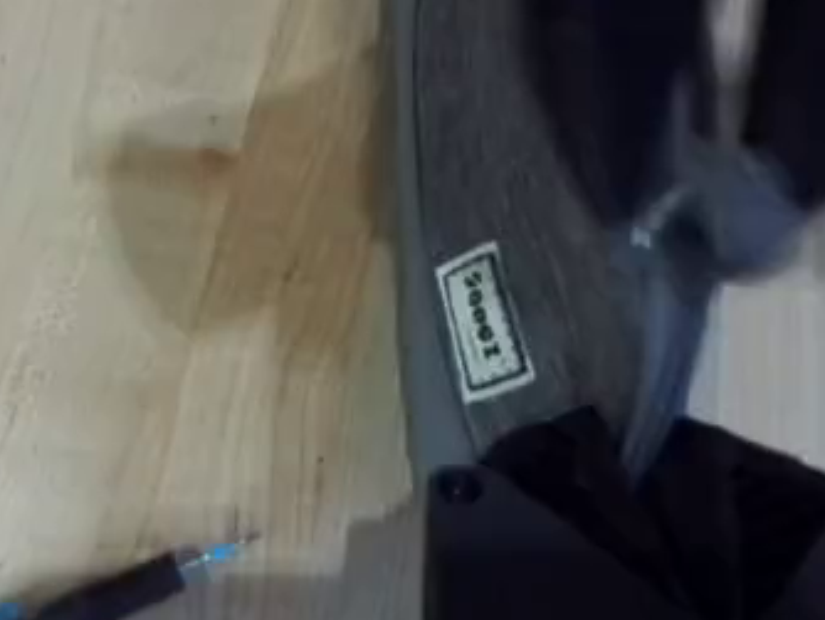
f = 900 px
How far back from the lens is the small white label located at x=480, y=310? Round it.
21 centimeters
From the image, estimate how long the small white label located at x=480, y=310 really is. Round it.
3 centimeters
